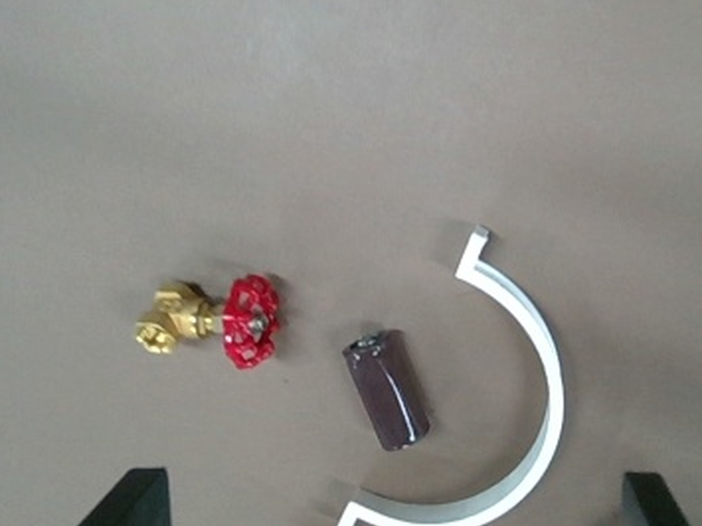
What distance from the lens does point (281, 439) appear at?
476 millimetres

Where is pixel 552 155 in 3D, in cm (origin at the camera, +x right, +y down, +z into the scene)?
(11.0, -5.8, 40.4)

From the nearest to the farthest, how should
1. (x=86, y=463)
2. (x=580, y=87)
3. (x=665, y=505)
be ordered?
(x=665, y=505) < (x=580, y=87) < (x=86, y=463)

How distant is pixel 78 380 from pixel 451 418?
23.2 cm

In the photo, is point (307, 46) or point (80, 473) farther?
point (80, 473)

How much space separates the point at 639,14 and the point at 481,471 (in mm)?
272

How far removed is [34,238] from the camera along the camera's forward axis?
485mm

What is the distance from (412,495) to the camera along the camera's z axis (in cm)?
46.4

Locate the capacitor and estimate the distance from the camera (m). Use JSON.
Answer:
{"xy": [386, 392], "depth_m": 0.429}

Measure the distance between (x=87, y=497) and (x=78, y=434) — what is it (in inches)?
1.67

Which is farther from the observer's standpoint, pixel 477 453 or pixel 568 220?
pixel 477 453

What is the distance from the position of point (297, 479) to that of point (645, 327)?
22.7 cm

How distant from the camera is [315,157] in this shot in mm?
435

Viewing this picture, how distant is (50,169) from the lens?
0.47 metres

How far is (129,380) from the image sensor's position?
49.1 centimetres

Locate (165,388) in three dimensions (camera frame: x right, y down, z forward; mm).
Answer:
(-111, 76, 486)

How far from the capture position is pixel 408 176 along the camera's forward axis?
425 mm

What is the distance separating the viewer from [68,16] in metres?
0.45
